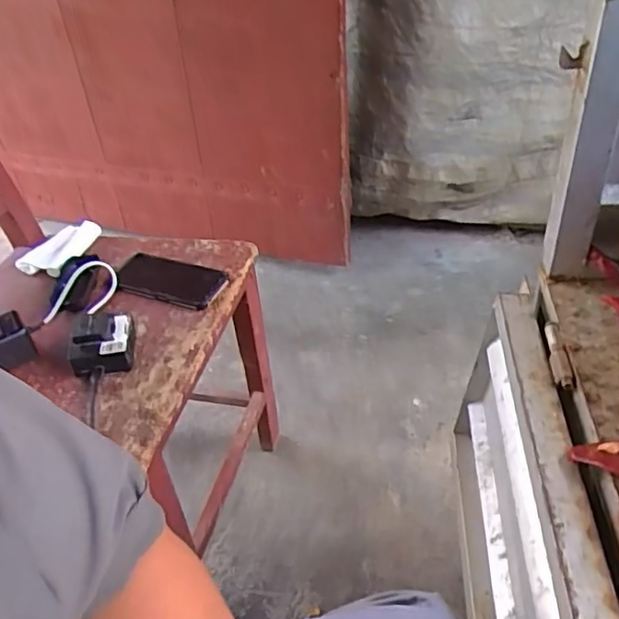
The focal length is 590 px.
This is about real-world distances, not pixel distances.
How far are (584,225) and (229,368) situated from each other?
3.396 ft

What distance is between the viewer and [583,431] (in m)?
0.56

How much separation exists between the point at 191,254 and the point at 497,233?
145.3 cm

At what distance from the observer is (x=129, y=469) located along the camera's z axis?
38.1 centimetres

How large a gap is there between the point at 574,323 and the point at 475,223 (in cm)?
147.9

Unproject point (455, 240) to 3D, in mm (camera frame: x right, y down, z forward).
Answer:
(526, -247, 2133)

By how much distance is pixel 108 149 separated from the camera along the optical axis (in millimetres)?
1760

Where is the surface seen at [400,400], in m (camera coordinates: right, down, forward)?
(0.213, 0.213, 1.391)

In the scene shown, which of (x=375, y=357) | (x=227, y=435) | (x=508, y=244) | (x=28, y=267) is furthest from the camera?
(x=508, y=244)

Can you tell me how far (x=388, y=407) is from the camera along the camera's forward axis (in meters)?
1.37

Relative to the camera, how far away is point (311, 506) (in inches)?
45.72

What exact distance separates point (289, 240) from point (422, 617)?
1.46 m

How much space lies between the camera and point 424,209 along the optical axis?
205.6 cm

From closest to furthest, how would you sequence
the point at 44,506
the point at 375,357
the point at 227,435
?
1. the point at 44,506
2. the point at 227,435
3. the point at 375,357

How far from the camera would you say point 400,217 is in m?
2.15

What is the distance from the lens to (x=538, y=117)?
173.0 cm

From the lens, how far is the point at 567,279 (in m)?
0.74

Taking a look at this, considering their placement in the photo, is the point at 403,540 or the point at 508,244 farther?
the point at 508,244

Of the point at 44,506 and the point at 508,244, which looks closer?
the point at 44,506

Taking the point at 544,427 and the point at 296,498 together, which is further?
the point at 296,498

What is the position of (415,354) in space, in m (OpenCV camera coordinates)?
(0.273, 0.115, 1.521)

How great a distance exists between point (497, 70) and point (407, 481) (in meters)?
1.27

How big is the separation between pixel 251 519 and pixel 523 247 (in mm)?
1384
